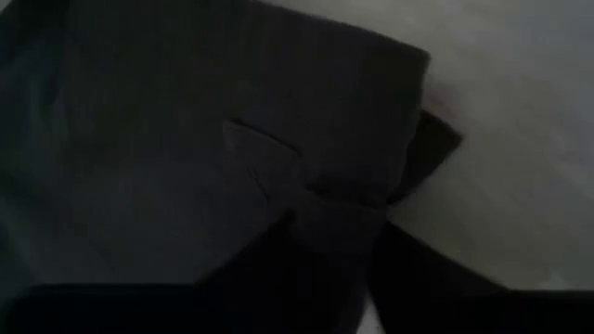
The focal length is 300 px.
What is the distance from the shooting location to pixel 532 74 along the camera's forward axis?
0.08 m

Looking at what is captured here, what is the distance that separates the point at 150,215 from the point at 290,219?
0.344 ft

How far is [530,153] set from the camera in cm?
8.2

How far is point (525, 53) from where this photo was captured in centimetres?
7.9

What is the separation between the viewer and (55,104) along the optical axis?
0.637ft

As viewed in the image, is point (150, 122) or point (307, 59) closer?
point (307, 59)

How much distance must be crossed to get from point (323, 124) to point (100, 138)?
14.2 cm

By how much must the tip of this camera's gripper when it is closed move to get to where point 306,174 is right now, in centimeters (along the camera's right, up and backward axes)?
(-0.8, 1.6, -0.7)

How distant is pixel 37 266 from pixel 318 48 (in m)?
0.24

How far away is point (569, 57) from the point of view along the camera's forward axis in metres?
0.07

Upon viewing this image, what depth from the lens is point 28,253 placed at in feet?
0.69

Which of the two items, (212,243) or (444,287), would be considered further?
(212,243)

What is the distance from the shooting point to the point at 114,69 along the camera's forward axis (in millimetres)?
167

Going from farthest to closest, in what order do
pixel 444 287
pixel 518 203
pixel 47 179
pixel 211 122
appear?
1. pixel 47 179
2. pixel 211 122
3. pixel 518 203
4. pixel 444 287

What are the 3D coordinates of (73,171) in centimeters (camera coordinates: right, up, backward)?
(-14.5, -0.1, -19.2)

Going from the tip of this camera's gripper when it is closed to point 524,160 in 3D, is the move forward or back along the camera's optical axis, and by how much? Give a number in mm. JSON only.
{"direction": "back", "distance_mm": 27}

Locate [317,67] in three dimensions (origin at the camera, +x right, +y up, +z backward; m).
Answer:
(0.007, 0.038, -0.113)

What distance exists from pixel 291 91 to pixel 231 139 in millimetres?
36

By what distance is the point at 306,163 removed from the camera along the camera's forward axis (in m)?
0.12

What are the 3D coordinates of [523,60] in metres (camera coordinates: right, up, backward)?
(0.060, 0.029, -0.079)

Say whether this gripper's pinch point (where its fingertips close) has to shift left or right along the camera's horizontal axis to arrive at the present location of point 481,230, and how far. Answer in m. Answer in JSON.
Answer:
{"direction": "right", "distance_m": 0.045}

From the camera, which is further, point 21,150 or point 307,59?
point 21,150

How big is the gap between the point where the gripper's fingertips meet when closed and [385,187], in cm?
2.3

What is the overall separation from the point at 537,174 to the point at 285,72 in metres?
0.09

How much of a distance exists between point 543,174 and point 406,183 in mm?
38

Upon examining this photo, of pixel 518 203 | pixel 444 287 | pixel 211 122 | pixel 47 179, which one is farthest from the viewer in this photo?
pixel 47 179

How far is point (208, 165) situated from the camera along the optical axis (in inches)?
5.67
